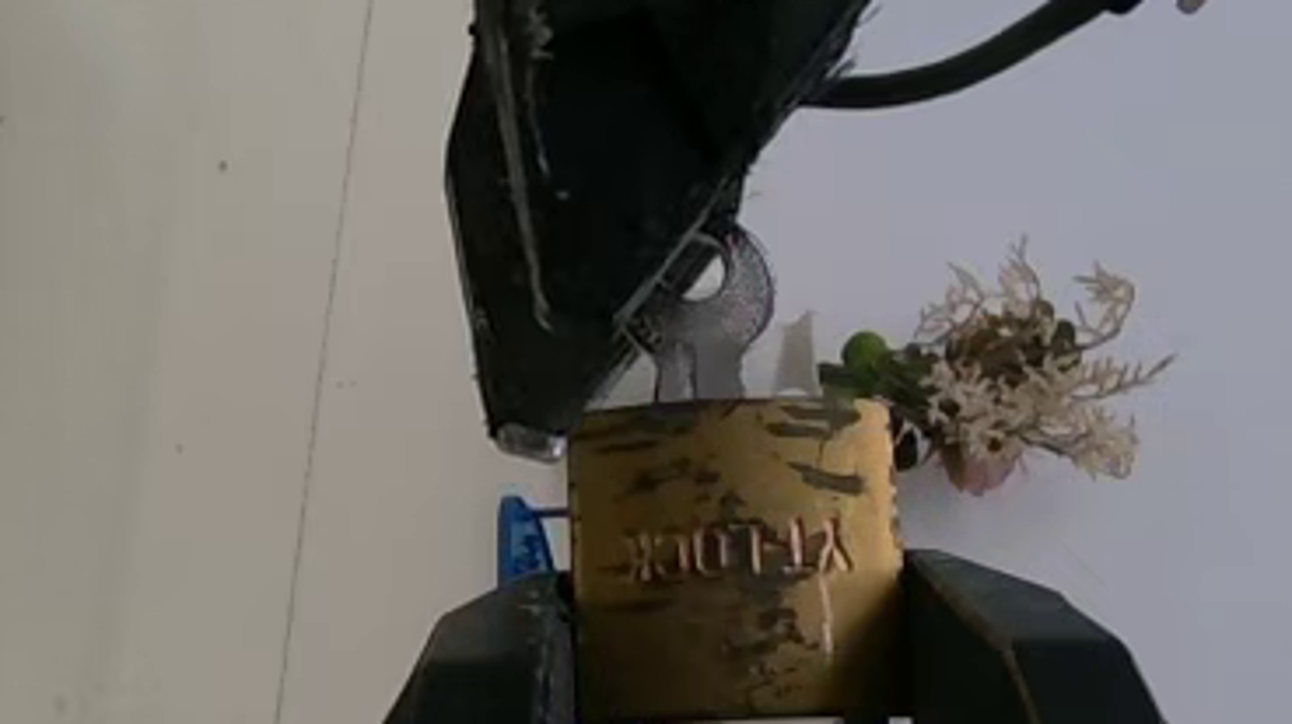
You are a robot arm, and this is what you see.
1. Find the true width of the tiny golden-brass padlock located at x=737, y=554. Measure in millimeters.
About 23 mm across.
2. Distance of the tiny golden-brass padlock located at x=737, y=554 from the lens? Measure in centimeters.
Somewhere near 9.8 cm.
